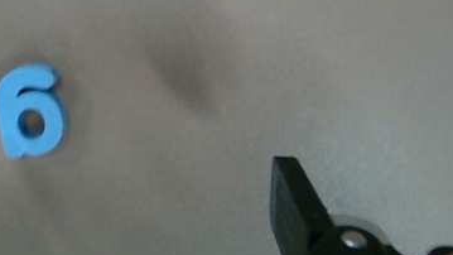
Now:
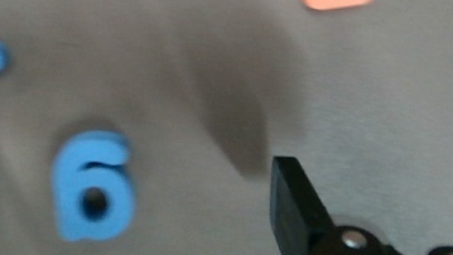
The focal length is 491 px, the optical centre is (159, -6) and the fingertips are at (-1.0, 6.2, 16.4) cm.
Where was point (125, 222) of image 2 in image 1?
[57, 137]
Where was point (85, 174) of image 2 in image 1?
[21, 99]
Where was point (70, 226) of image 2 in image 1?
[12, 145]
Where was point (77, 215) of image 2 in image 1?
[18, 135]
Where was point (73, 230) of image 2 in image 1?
[15, 148]
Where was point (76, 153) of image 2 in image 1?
[13, 81]
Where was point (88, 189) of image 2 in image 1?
[25, 112]
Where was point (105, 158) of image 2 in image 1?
[37, 83]
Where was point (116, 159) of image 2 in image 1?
[46, 83]
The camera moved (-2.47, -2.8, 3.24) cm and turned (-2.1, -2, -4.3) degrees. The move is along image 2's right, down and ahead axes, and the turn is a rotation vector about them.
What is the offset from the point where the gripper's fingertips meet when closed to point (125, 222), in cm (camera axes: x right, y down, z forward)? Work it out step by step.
In image 1: (57, 137)
Lens distortion: small
Without the rotation = (57, 137) rotated by (2.1, 2, 4.3) degrees = (66, 110)
Parallax in y = 110 - 222 = -112 px
Pixels from centre = 110 - (-6) = 116 px
Depth = (focal length * move down - pixels from centre * move ahead) / parallax = (491 * (-2.8) - 116 * 3.24) / (-112) = (-1374.8 - 375.84) / (-112) = -1750.64 / (-112) = 15.6 cm
Right of the camera = (x - centre x) * depth / focal length = (125 - 159) * 15.6 / 491 = -1.1 cm
Down from the camera = (y - centre y) * depth / focal length = (222 - (-6)) * 15.6 / 491 = 7.2 cm
From the fingertips = (right, down, depth) - fingertips = (-1.1, 7.2, 15.6) - (-1.0, 6.2, 16.4) = (-0.1, 1.0, -0.8) cm
Would the fingertips close on that exact spot? maybe
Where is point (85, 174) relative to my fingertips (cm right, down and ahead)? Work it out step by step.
In image 1: (21, 99)
Lens distortion: small
Without the rotation = (21, 99) rotated by (2.1, 2, 4.3) degrees = (33, 70)
Parallax in y = 70 - 174 = -104 px
Pixels from centre = 70 - (-6) = 76 px
Depth = (focal length * move down - pixels from centre * move ahead) / parallax = (491 * (-2.8) - 76 * 3.24) / (-104) = (-1374.8 - 246.24) / (-104) = -1621.04 / (-104) = 15.6 cm
Right of the camera = (x - centre x) * depth / focal length = (85 - 159) * 15.6 / 491 = -2.4 cm
Down from the camera = (y - centre y) * depth / focal length = (174 - (-6)) * 15.6 / 491 = 5.7 cm
From the fingertips = (right, down, depth) - fingertips = (-2.4, 5.7, 15.6) - (-1.0, 6.2, 16.4) = (-1.4, -0.5, -0.8) cm
Would the fingertips close on that exact spot? yes
